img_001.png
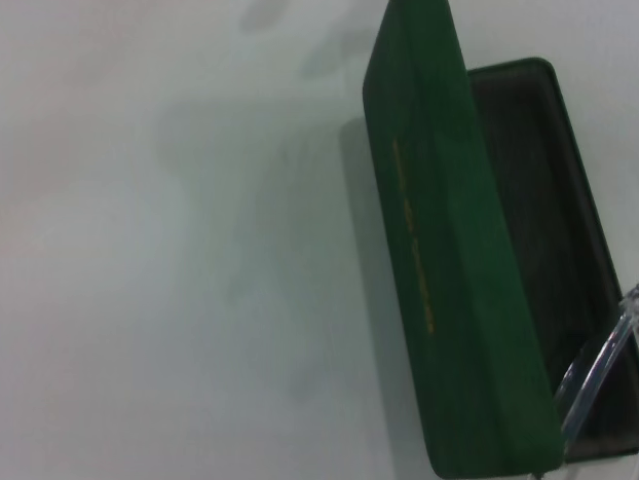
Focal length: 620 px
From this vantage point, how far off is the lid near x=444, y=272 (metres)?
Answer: 0.188 m
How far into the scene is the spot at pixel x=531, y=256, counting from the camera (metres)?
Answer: 0.239 m
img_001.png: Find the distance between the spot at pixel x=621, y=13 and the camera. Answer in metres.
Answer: 0.281 m
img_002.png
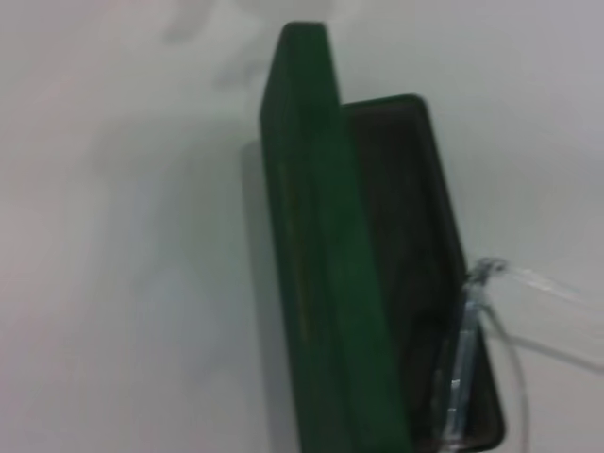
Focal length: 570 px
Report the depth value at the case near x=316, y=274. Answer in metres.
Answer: 0.191 m
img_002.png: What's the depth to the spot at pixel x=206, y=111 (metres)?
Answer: 0.292 m
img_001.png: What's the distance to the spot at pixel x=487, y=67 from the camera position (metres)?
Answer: 0.263 m
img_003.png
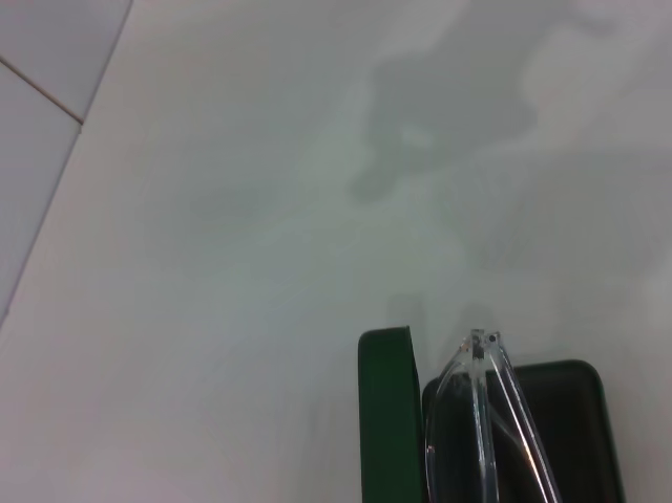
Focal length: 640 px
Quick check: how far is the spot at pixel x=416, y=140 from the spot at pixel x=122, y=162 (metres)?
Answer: 0.202 m
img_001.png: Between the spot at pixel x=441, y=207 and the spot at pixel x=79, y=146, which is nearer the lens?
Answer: The spot at pixel x=441, y=207
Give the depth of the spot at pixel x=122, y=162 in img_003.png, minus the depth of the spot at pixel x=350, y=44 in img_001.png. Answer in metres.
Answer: 0.122 m
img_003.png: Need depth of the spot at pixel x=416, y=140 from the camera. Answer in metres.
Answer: 0.320 m
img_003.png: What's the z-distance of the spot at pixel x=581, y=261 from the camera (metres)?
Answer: 0.256 m
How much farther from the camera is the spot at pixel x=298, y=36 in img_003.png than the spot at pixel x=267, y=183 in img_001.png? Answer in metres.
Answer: 0.119 m
